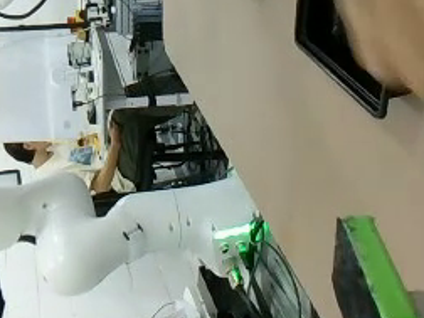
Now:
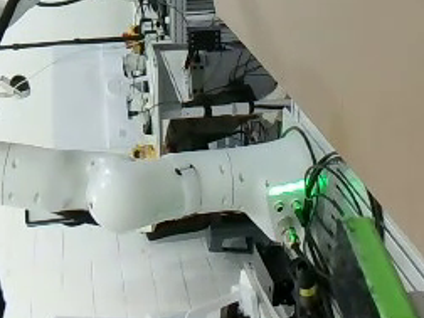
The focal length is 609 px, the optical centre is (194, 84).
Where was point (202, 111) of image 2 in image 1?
[147, 101]
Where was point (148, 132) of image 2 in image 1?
[93, 121]
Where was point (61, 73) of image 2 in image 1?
[5, 60]
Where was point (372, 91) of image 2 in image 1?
[323, 225]
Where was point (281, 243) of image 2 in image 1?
[226, 278]
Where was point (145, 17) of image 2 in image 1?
[91, 2]
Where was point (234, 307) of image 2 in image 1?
out of view
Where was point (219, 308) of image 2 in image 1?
out of view
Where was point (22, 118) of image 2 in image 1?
out of view
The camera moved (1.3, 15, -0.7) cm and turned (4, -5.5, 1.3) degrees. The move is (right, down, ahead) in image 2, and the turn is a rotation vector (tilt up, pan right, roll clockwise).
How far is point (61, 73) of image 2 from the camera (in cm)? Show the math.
In image 1: (5, 60)
Lens distortion: too large to triangulate
Depth by eye ≈ 280.5 cm
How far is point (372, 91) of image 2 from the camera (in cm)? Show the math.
In image 1: (323, 225)
Lens distortion: too large to triangulate
Depth by eye ≈ 50.2 cm
